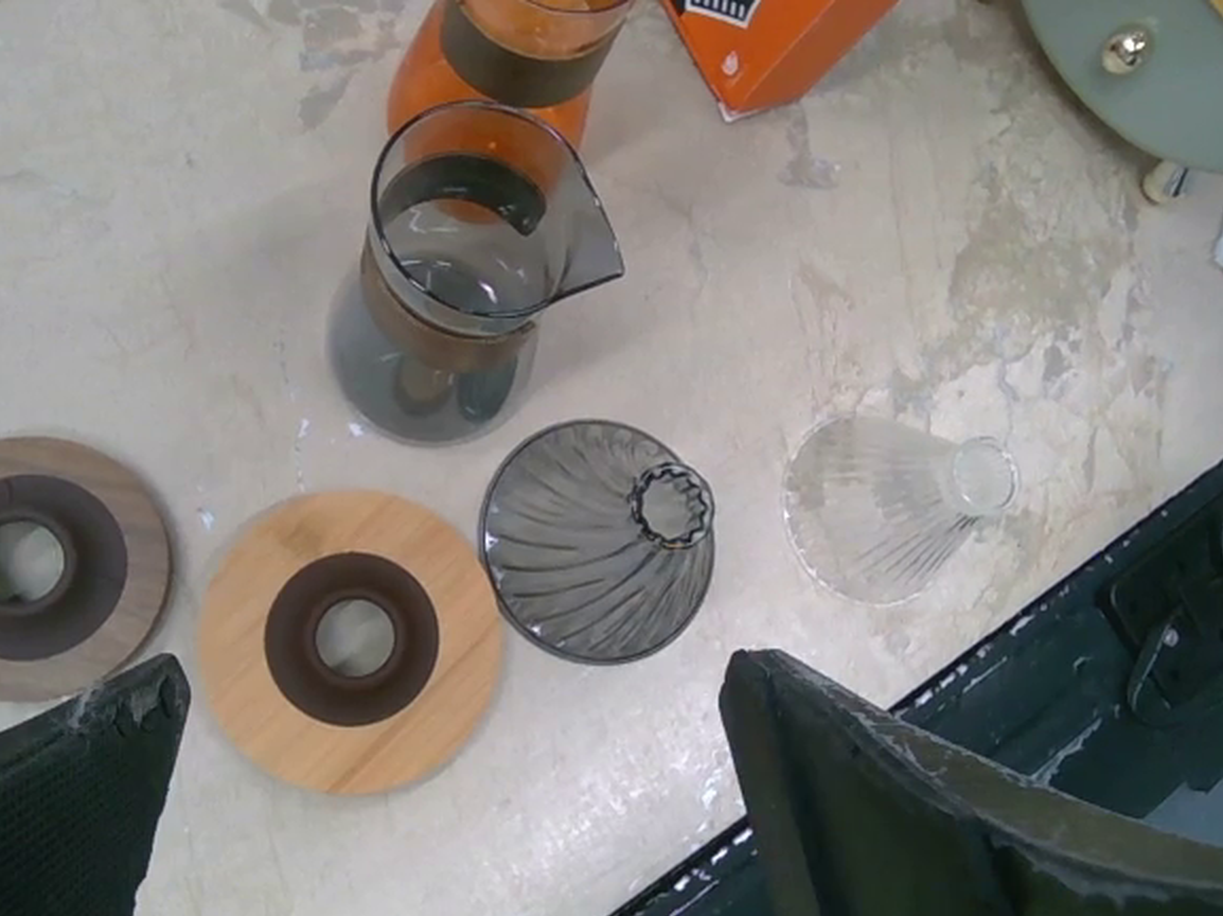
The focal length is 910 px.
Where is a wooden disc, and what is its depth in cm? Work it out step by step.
Pixel: (329, 529)
Edge pixels: (200, 642), (501, 642)
Apparent size = 501 - 200 = 301 px
Physical size: about 11.8 cm
Distance = focal length * physical size / apparent size = 910 * 11.8 / 301 = 35.7 cm
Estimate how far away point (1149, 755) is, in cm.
44.7
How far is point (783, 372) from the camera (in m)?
0.443
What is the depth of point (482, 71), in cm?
33.3
